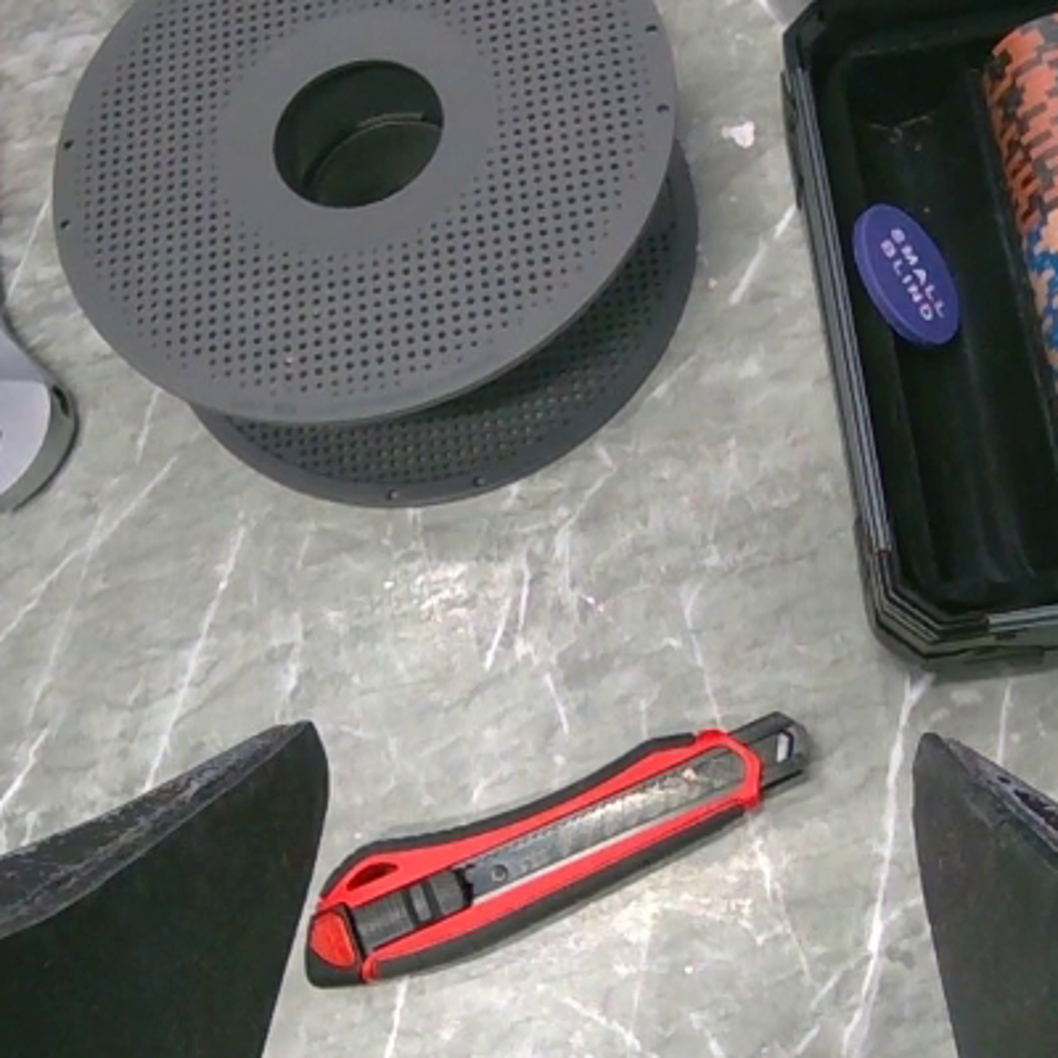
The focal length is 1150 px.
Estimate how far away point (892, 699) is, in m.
0.349
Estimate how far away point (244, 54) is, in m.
0.366
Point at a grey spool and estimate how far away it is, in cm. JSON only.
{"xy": [363, 154], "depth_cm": 37.6}
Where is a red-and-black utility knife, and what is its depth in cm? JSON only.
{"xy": [427, 895], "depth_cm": 33.2}
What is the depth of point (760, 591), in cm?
36.4
